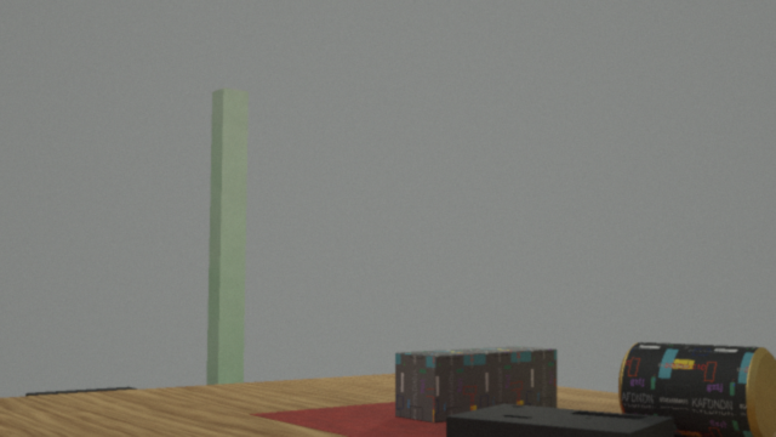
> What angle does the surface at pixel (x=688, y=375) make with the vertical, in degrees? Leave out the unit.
23
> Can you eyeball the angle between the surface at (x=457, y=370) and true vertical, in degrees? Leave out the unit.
0
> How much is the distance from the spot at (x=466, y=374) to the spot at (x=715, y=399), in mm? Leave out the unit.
227
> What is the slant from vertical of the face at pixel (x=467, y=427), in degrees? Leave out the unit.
0
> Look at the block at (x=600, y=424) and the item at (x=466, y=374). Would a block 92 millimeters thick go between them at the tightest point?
no
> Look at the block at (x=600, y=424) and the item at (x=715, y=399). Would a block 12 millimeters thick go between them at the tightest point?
yes
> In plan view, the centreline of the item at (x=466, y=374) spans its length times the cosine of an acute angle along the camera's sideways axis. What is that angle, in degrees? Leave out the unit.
40
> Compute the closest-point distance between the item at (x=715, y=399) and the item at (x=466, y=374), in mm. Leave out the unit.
128
